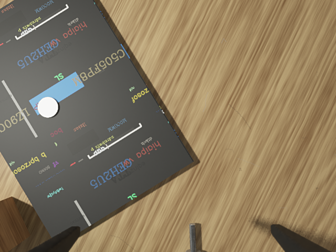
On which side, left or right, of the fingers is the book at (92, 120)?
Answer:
Left.
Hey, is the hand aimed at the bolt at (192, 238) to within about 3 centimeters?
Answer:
No.
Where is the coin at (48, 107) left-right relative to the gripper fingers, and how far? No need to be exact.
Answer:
Left: 12 centimeters.
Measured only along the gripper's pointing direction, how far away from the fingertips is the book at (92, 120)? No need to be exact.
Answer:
14 centimeters.
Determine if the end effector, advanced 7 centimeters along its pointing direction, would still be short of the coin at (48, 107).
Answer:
Yes.
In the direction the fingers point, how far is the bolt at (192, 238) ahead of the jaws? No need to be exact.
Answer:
13 centimeters.
